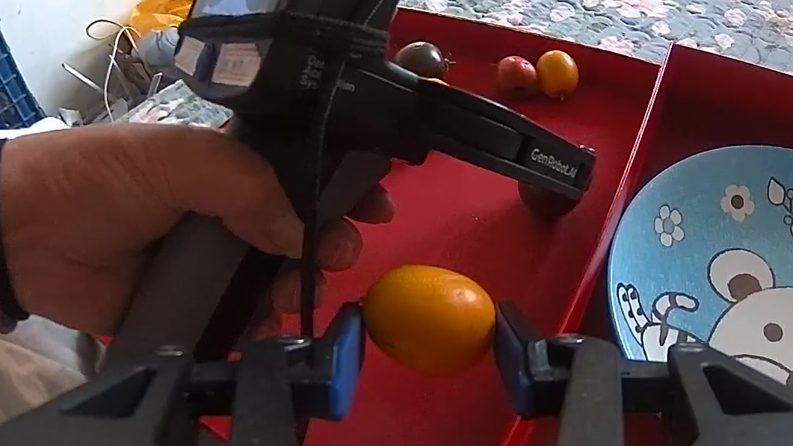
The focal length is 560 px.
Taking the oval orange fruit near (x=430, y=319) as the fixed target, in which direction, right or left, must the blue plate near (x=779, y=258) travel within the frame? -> left
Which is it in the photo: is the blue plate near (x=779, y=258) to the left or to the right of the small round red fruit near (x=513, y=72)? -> right
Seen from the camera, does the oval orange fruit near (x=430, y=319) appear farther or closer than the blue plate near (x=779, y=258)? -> closer
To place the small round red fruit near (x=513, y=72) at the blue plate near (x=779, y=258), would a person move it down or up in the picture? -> down
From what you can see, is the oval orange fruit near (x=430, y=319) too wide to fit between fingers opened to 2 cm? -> yes
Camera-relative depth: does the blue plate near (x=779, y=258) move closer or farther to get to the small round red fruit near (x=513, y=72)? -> farther
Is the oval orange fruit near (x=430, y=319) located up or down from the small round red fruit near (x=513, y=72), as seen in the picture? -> down
